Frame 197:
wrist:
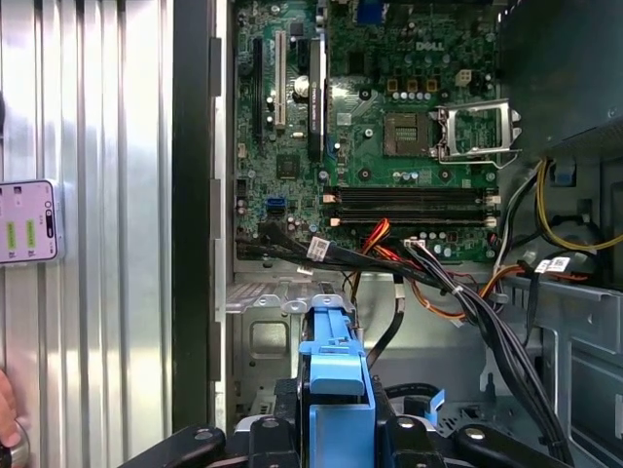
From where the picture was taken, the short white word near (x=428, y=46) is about 0.36 m away.
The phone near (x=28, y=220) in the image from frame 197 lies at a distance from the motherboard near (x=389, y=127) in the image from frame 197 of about 0.35 m.
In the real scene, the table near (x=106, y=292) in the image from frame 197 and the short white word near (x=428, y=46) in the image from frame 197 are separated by 0.39 m, point to point.
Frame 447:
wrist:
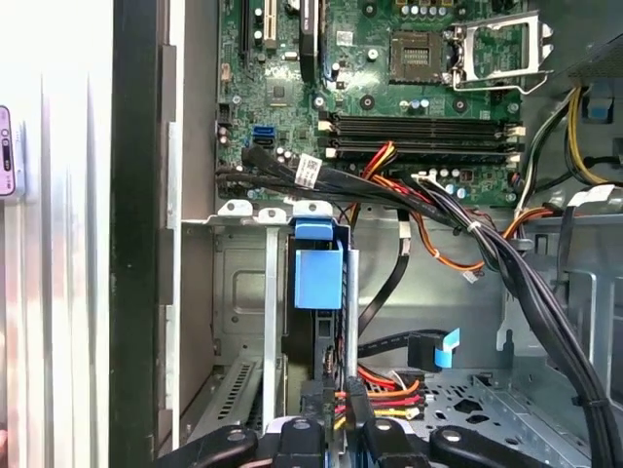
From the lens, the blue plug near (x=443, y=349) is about 0.15 m away.
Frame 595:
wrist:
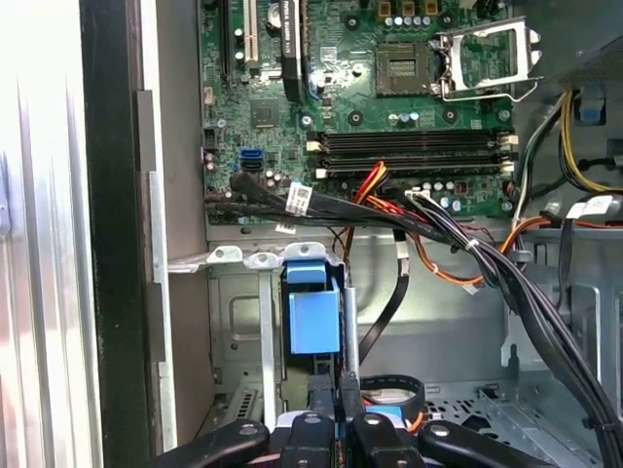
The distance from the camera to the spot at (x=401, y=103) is 0.30 m.
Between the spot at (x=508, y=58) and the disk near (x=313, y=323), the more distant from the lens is the spot at (x=508, y=58).
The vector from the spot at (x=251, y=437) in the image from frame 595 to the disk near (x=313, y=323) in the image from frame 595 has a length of 0.07 m.
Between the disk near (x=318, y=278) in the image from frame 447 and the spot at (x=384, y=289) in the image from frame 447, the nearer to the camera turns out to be the disk near (x=318, y=278) in the image from frame 447.
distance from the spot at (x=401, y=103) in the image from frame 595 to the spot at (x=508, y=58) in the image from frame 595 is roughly 0.09 m
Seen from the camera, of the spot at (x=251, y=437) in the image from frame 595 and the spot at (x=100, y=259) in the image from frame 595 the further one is the spot at (x=100, y=259) in the image from frame 595.
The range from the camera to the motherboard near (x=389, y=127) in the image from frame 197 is 0.36 m.
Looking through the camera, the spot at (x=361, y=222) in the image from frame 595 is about 0.24 m away.
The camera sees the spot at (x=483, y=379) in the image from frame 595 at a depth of 0.33 m.
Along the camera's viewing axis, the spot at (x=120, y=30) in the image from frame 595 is 0.14 m out.
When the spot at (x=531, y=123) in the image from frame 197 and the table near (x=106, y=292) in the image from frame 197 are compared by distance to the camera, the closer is the spot at (x=531, y=123) in the image from frame 197.
